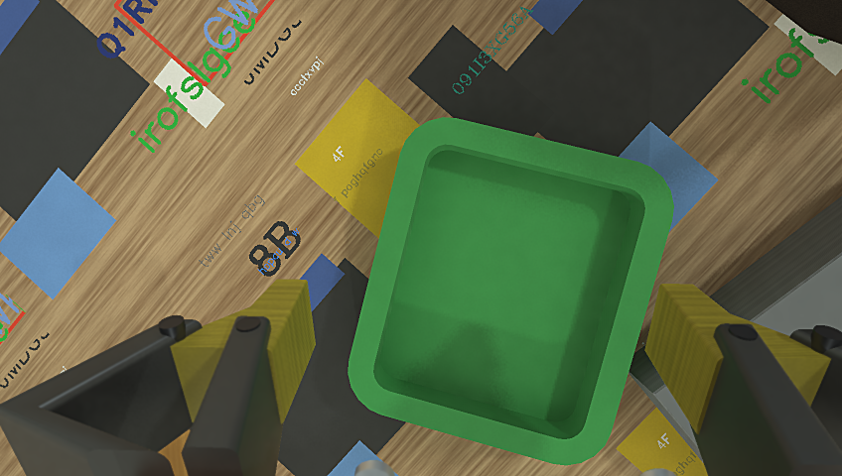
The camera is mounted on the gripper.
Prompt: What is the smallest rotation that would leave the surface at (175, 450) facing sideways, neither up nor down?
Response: 0 deg

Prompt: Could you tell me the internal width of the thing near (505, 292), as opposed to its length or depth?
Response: 3 in

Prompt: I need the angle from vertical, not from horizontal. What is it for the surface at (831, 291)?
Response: 90 deg

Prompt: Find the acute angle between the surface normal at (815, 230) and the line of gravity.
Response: 90 deg

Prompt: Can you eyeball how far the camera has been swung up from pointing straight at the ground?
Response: 5 deg

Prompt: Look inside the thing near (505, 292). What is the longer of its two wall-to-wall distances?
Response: 3 in

